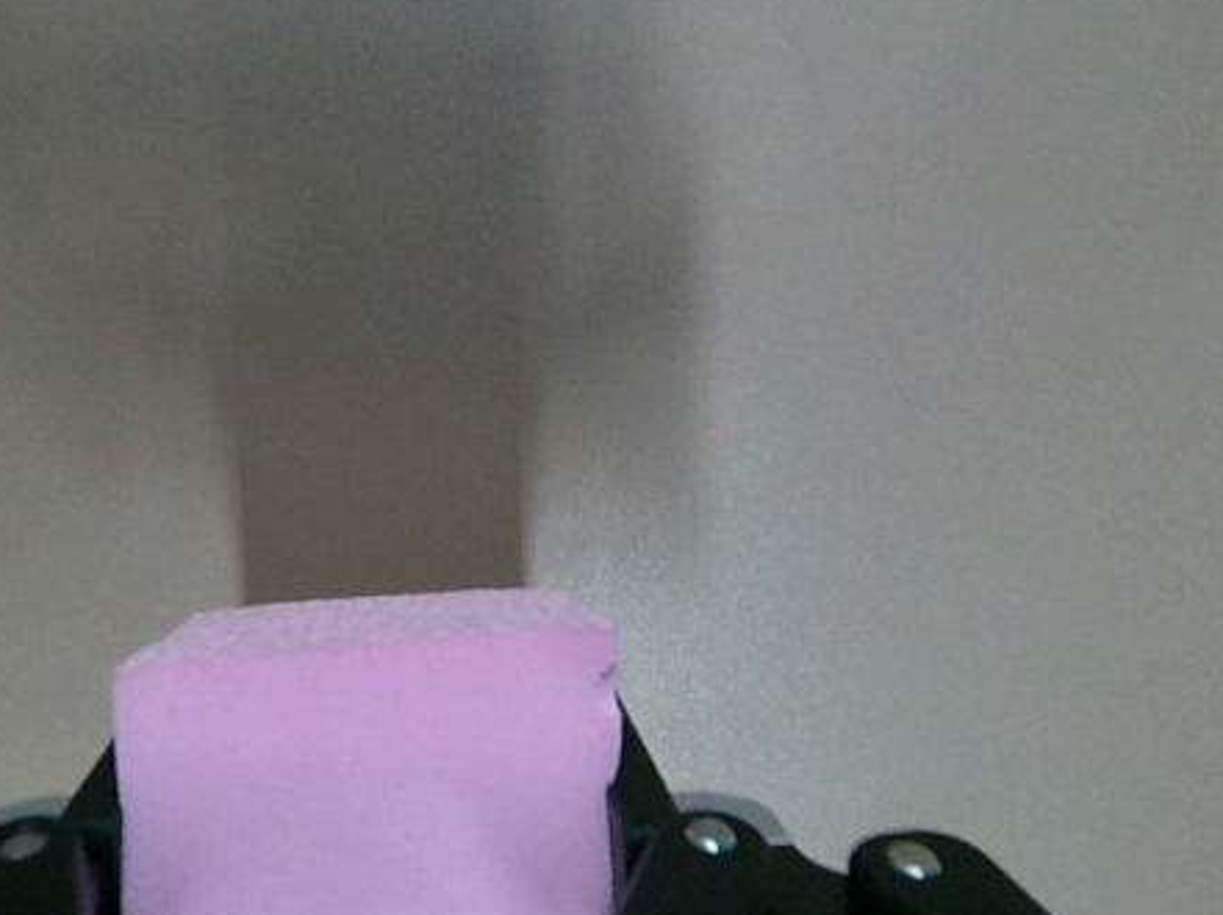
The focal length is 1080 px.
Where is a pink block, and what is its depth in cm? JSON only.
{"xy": [367, 780], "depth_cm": 11.9}
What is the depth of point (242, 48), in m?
0.226
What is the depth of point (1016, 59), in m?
0.221
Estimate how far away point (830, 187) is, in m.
0.223
